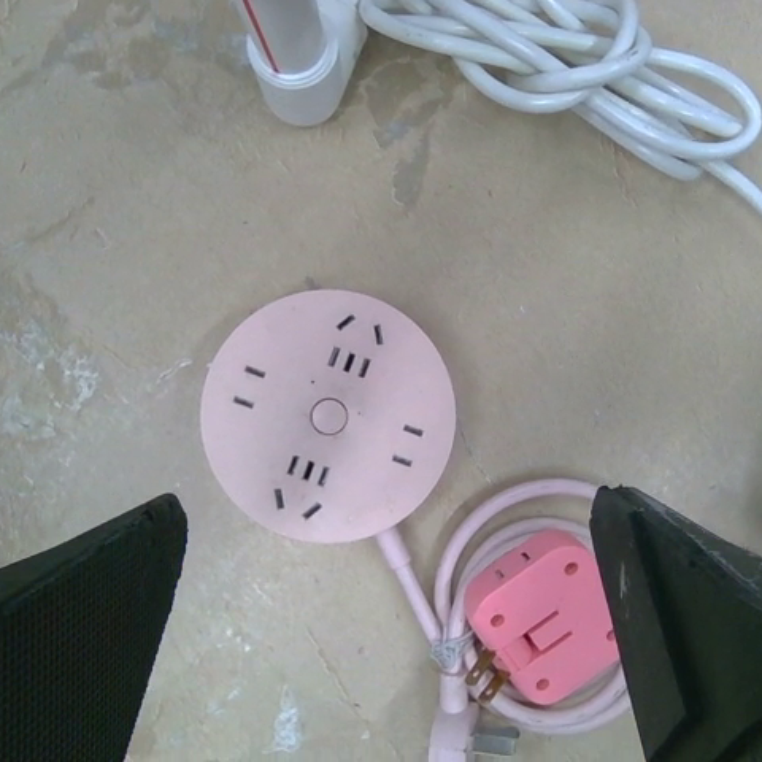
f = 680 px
Does the round pink power socket at (329, 413) fit in 0.04 metres of space side to side?
[A] No
[B] Yes
[A]

Between the plug at (535, 604) and the round pink power socket at (329, 413), what's the distance?
[A] 0.113 metres
[B] 0.062 metres
[A]

